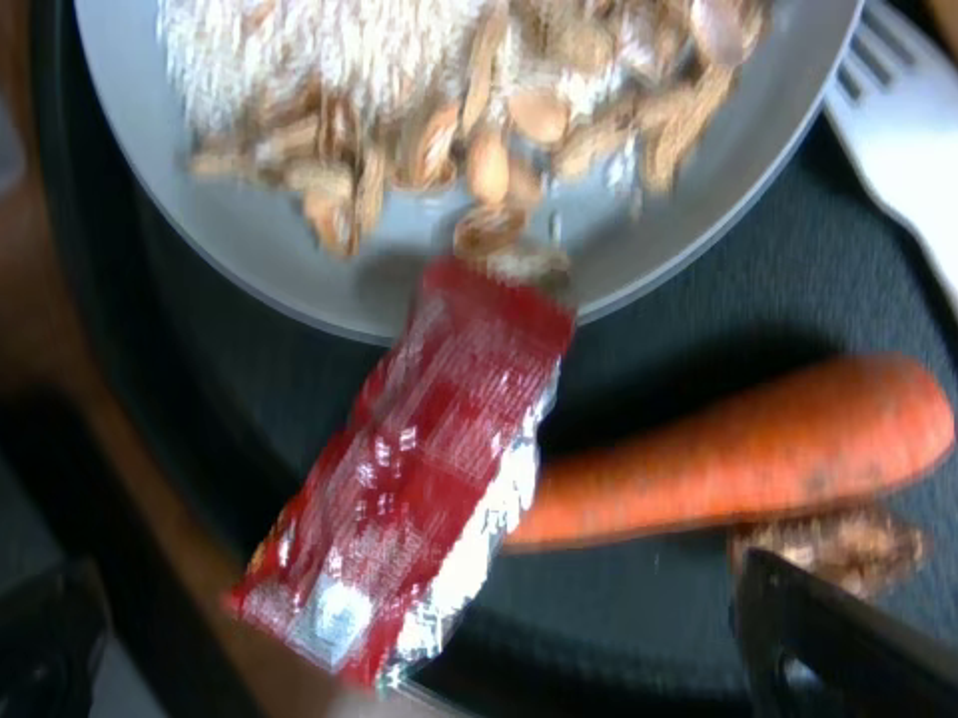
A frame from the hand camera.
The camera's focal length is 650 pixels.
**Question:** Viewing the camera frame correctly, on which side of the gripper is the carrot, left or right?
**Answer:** Right

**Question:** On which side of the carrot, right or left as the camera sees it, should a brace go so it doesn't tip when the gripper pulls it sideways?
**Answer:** Left

